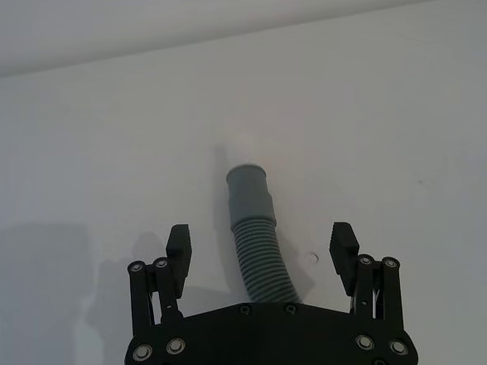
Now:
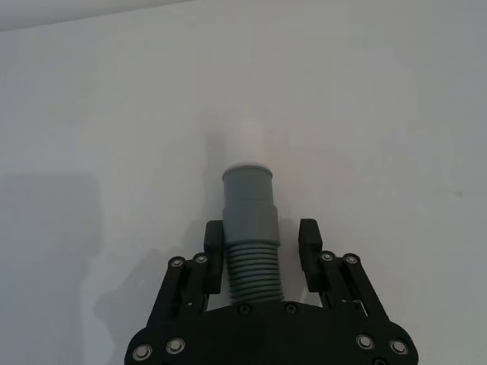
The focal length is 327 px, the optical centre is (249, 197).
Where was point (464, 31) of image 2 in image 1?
[412, 73]
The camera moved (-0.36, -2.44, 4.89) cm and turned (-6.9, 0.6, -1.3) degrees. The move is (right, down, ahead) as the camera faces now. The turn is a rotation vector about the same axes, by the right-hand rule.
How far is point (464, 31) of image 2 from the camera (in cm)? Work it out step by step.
Same point in image 1: (412, 73)
Lens distortion: small
With the camera's turn undone = (412, 73) rotated by (6.9, -0.6, 1.3) degrees = (420, 30)
Parallax in x = 420 - 464 = -44 px
Pixels from centre = 420 - 249 = 171 px
Depth = (focal length * move right - pixels from centre * move ahead) / parallax = (327 * (-0.36) - 171 * 4.89) / (-44) = (-117.72 - 836.19) / (-44) = -953.91 / (-44) = 21.7 cm
